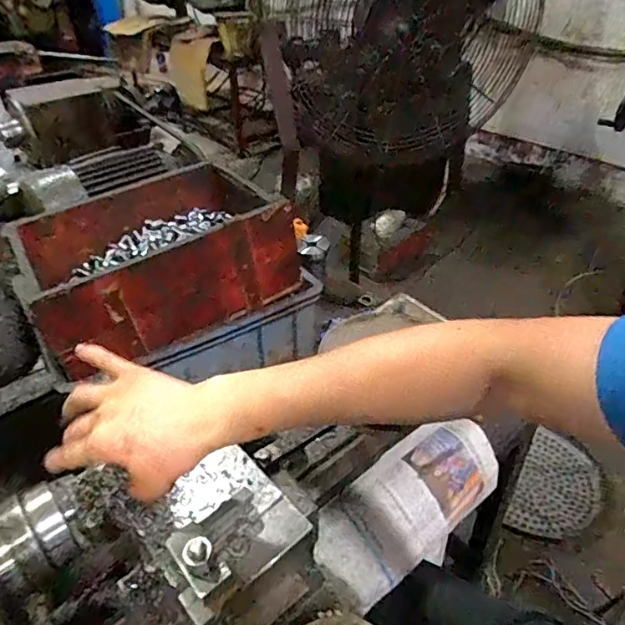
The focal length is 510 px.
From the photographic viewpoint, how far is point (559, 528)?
1387 millimetres

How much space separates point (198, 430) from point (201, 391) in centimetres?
3.0

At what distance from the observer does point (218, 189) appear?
0.863m

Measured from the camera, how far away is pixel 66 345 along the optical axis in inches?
24.52

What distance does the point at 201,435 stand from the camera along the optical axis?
0.374 metres

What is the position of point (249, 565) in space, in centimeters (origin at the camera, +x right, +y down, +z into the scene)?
(-5.0, 20.1, 42.0)

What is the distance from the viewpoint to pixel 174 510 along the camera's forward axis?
45.6 centimetres

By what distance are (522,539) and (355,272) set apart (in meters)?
1.354

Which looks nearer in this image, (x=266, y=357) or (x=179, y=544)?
(x=179, y=544)

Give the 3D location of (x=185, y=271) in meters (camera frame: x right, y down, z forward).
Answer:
(-0.168, -0.055, 0.678)

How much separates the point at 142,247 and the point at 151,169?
29.7 cm

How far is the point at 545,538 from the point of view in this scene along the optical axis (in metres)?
1.370

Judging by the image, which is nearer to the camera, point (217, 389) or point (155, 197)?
point (217, 389)

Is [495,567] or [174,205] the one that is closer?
[174,205]

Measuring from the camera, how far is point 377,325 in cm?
73.2

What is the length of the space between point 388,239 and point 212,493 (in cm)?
201.6

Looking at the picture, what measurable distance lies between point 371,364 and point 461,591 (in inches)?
16.65

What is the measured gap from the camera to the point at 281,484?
53.3 cm

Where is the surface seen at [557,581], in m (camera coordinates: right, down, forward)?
(0.603, 0.661, 1.283)

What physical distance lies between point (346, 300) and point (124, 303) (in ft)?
1.572

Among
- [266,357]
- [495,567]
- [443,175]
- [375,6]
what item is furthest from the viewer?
[443,175]

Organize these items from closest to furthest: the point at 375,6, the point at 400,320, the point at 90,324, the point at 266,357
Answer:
the point at 90,324
the point at 400,320
the point at 266,357
the point at 375,6

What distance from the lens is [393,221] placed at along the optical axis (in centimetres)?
240.7
